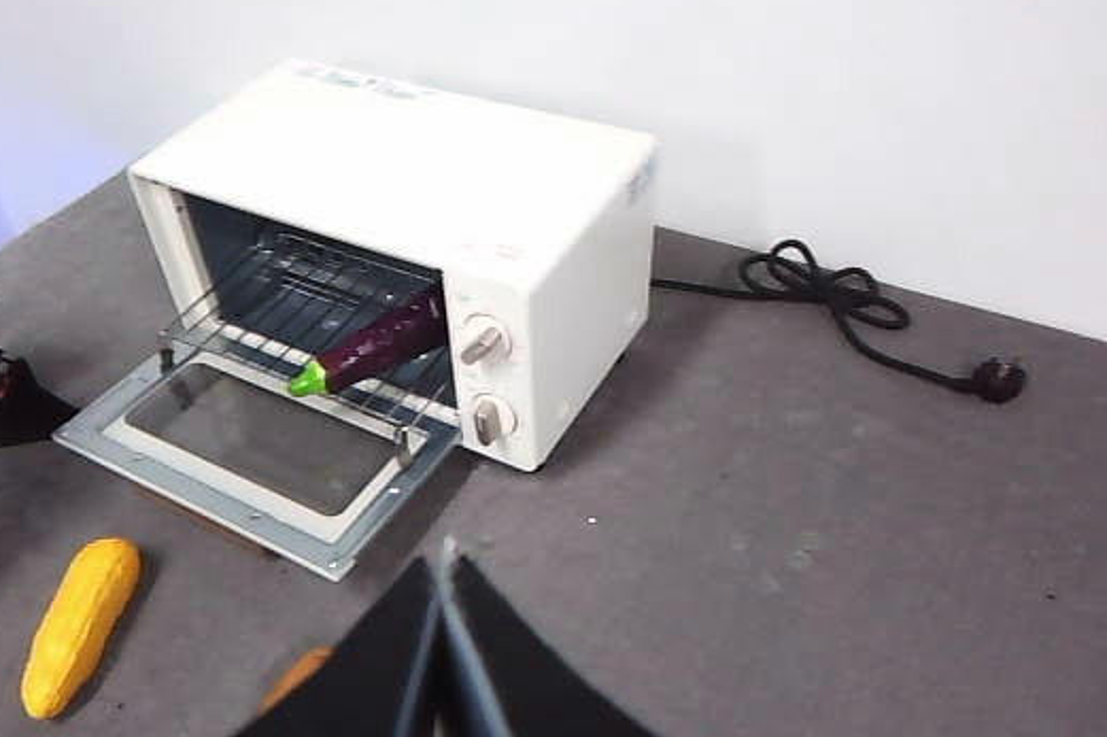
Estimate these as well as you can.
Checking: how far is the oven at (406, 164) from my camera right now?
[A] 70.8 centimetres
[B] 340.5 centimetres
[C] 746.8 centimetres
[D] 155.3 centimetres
A
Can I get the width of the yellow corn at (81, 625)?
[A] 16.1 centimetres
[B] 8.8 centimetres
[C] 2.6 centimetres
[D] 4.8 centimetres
D
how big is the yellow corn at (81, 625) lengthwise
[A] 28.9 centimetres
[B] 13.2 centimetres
B
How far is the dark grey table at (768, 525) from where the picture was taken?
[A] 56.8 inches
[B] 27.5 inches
B
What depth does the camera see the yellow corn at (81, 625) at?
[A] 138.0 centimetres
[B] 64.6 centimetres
B
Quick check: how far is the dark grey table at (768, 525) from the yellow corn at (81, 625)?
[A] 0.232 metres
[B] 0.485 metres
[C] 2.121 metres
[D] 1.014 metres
B
